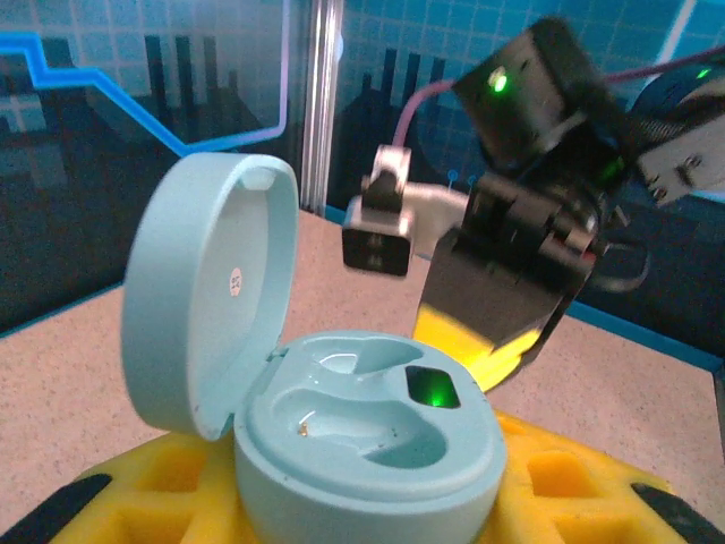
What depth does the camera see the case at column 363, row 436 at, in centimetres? About 6.5 centimetres.
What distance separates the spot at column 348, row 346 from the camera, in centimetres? About 8.9 centimetres.
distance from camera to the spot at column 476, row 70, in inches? About 9.5 inches.
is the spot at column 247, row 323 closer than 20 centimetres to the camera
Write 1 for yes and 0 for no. 1
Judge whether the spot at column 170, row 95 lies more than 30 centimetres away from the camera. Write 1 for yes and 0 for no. 1
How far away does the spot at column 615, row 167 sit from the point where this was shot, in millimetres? About 252 millimetres.
